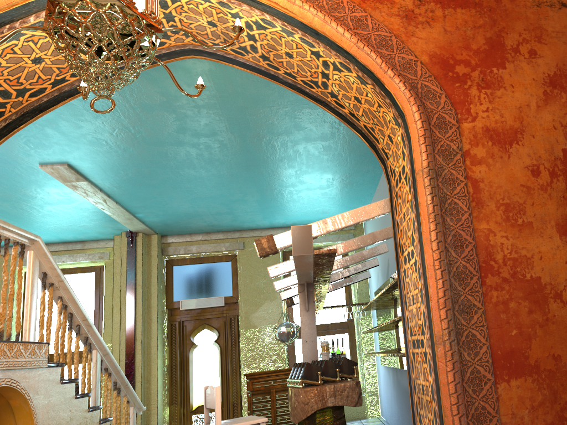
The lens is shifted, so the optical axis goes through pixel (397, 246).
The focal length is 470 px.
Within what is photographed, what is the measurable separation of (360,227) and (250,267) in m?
2.67

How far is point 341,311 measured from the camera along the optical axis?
1086 cm

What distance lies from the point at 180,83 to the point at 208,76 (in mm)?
325

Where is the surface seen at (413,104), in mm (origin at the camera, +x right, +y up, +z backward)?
(98, 1014, -3365)

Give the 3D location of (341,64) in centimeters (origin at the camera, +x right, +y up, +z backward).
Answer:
(-47, 144, -373)

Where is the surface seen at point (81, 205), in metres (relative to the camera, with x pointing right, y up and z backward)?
(-5.37, 0.69, -8.01)

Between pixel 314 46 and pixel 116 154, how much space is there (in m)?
4.07

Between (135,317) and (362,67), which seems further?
(135,317)

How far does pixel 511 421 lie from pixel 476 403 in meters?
0.27

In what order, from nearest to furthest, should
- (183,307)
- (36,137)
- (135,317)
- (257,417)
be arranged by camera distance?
(257,417) → (36,137) → (135,317) → (183,307)

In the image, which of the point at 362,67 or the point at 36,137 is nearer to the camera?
the point at 362,67

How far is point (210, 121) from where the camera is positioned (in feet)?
18.9

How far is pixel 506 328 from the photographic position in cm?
321

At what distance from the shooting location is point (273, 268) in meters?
5.53

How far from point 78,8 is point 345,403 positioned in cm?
332

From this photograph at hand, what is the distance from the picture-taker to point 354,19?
3.50 m

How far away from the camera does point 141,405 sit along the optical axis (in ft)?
25.2

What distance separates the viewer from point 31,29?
7.18 ft

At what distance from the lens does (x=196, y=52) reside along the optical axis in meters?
4.37

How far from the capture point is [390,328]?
8.07 metres

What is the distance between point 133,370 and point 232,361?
1.89 m

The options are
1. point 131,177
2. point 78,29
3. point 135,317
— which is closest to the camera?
point 78,29

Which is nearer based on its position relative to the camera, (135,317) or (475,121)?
(475,121)
